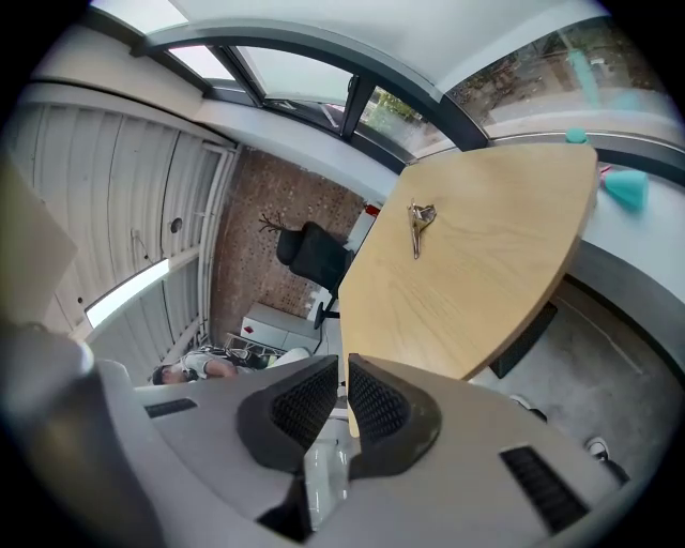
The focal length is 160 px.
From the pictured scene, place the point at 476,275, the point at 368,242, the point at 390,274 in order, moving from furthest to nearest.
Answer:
1. the point at 368,242
2. the point at 390,274
3. the point at 476,275

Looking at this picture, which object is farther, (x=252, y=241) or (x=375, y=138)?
(x=252, y=241)

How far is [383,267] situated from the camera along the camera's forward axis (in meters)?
0.454

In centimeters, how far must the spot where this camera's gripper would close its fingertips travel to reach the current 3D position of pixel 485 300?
19.3

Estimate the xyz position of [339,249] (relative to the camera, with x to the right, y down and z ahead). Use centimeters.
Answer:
(-3.3, -19.8, 121.2)

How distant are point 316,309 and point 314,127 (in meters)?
3.055

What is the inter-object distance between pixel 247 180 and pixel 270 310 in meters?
2.457

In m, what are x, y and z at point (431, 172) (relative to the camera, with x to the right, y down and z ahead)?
(0.240, -0.283, 0.369)

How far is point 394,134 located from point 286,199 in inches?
73.77

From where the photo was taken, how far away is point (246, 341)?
3398 millimetres

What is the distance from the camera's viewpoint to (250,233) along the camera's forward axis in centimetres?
257.5

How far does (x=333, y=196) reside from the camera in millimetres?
2477

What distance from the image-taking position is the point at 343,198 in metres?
2.504

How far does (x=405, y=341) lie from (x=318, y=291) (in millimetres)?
3009

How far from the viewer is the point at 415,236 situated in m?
0.339

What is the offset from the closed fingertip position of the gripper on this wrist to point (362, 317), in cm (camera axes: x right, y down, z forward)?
(6.0, 6.8, 35.9)

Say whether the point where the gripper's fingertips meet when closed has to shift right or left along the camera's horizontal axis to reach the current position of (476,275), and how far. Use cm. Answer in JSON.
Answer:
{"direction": "right", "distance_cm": 18.8}

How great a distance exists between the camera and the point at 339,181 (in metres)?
2.038

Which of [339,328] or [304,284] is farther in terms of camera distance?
[304,284]

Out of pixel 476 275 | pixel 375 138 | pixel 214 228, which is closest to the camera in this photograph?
pixel 476 275

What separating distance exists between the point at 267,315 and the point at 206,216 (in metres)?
2.042

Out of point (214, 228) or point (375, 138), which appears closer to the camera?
point (375, 138)

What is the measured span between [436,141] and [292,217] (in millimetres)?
2238

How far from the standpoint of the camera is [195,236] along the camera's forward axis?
2.298 m

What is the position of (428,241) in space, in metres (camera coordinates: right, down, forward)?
(0.173, -0.071, 0.308)

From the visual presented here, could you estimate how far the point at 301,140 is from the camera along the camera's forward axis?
1.200m

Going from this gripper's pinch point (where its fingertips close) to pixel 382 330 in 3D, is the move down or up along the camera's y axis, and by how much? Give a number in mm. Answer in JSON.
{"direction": "down", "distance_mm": 69}
